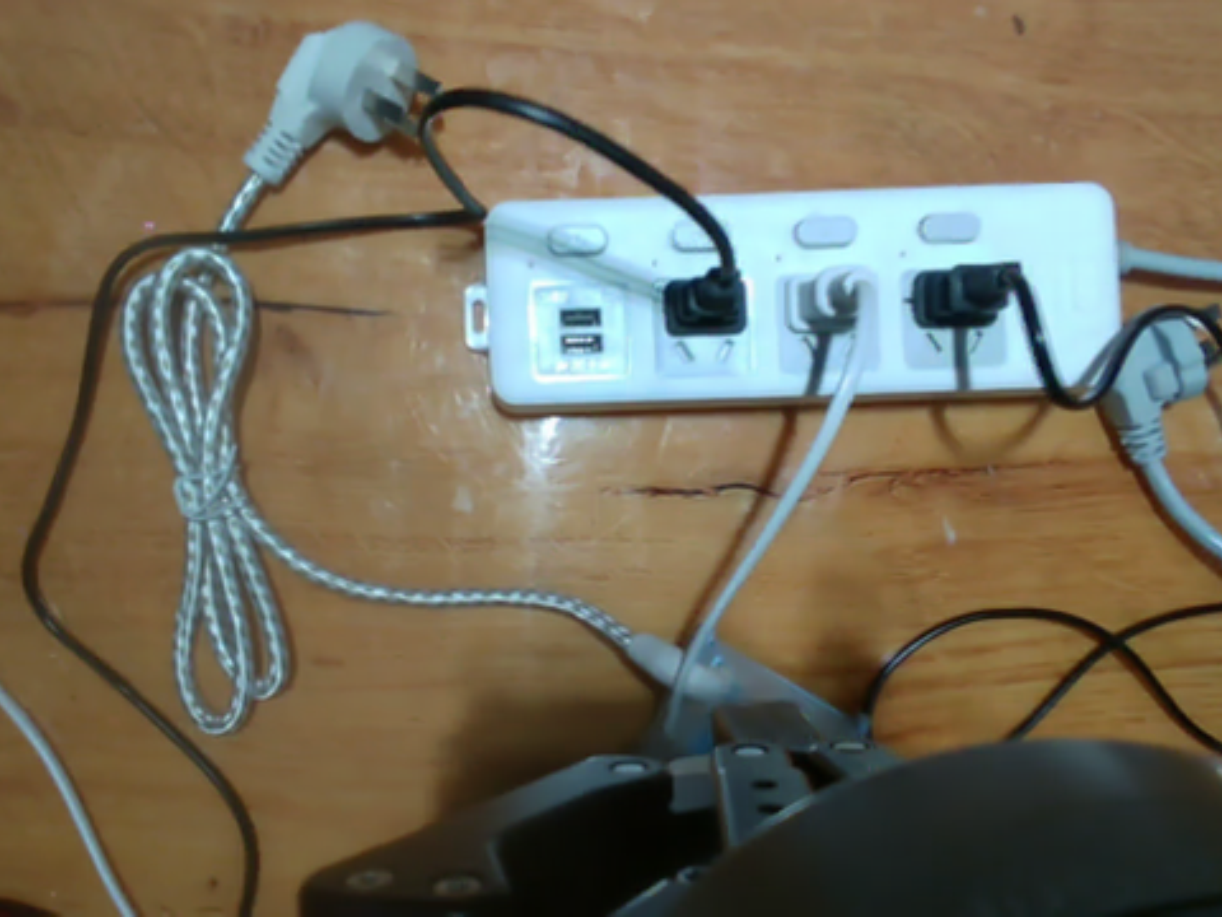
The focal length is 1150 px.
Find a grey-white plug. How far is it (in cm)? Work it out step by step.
Position in the image: (342, 72)
Endpoints: (269, 119), (417, 63)
Size in the image = sqrt((417 - 269)^2 + (119 - 63)^2) = 158 px
Real size: about 5.5 cm
Distance from the camera = focal length * real size / size in the image = 1150 * 5.5 / 158 = 40.0 cm
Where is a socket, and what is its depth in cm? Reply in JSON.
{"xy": [800, 291], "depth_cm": 38.4}
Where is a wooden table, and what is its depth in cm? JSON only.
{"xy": [367, 666], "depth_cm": 41.0}
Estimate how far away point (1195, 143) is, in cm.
42.8
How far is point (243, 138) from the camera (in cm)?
41.7
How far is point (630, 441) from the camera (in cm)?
41.7
